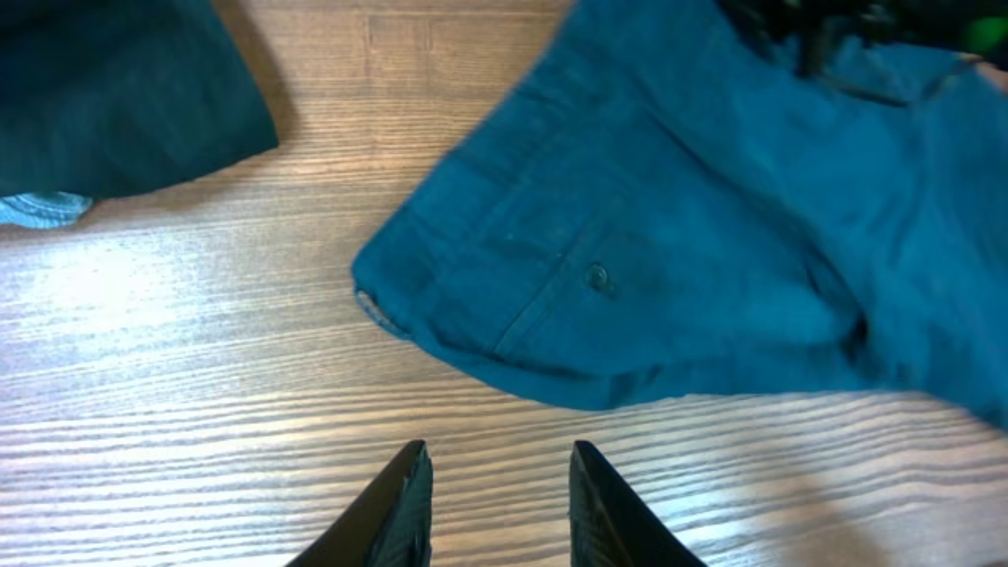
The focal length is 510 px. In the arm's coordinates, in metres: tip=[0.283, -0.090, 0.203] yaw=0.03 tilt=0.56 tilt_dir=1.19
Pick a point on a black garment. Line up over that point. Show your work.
Black garment: at (134, 112)
Where the gripper would land: (414, 358)
Error right in the image ≈ -0.132 m
Error up in the image ≈ 0.117 m
Image right, in the arm's axes = (cos(yaw), sin(yaw)) = (cos(0.03), sin(0.03)) = (1.000, 0.030)
Image up, in the arm's axes = (-sin(yaw), cos(yaw)) = (-0.030, 1.000)
Move = error right × image right + error up × image up = -0.132 × (1.000, 0.030) + 0.117 × (-0.030, 1.000) = (-0.136, 0.113) m
Target = tip + move = (0.283, -0.090) + (-0.136, 0.113) = (0.147, 0.023) m
Length of the move = √((-0.136)² + 0.113²) = 0.177 m
Lined up before moving (within 0.02 m)? 0.177 ≥ 0.02, so no
